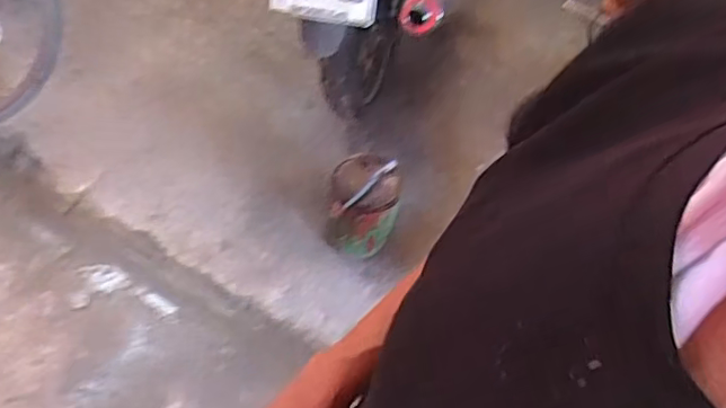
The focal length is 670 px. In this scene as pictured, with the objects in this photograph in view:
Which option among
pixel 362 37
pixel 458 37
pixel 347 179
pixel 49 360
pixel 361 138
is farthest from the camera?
pixel 458 37

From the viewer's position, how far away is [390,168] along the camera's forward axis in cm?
163.2

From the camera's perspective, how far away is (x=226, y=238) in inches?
65.47

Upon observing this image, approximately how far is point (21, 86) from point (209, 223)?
622 mm

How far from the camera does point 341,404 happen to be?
20.05 inches

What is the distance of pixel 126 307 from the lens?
150.2 centimetres

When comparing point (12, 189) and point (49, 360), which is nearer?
point (49, 360)

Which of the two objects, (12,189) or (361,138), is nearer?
(12,189)

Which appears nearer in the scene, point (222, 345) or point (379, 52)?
point (222, 345)

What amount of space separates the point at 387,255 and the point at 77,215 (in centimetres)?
77.0

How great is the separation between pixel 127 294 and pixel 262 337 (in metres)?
0.321

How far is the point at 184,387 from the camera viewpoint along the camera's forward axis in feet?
4.652

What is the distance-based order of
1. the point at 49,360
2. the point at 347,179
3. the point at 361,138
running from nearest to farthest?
the point at 49,360 < the point at 347,179 < the point at 361,138

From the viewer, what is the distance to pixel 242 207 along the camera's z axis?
1707 mm

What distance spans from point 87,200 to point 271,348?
1.962 feet

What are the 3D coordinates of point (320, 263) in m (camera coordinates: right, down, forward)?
(-0.106, 0.149, 1.670)

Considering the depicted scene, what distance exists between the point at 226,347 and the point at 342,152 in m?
0.762

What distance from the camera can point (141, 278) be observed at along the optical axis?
61.17 inches

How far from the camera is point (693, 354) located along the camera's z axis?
19.8 cm

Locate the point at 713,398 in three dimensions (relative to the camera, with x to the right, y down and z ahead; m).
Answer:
(0.102, 0.056, 0.193)

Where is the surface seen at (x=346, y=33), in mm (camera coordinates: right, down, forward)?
(-39, -403, 1572)

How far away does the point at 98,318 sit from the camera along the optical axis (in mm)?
1475

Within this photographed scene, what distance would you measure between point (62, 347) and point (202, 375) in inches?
11.85
